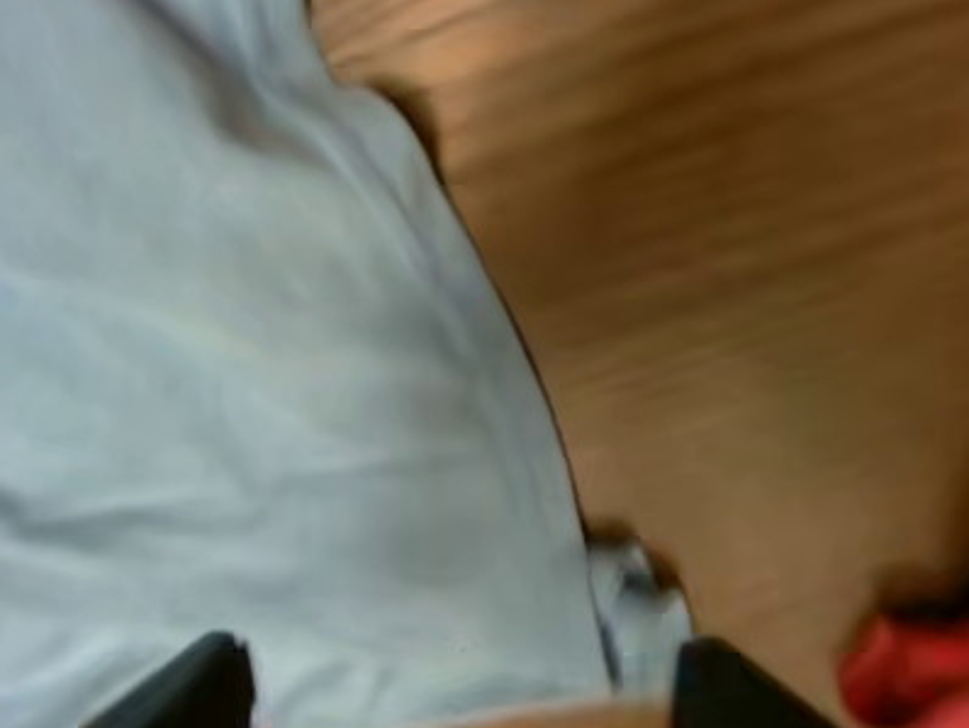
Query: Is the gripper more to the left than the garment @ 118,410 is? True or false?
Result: false
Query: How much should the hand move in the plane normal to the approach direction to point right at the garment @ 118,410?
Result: left 9.0 cm, down 2.0 cm
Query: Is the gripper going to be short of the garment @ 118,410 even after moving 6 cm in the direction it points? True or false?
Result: true
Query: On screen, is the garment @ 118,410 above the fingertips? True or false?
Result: true
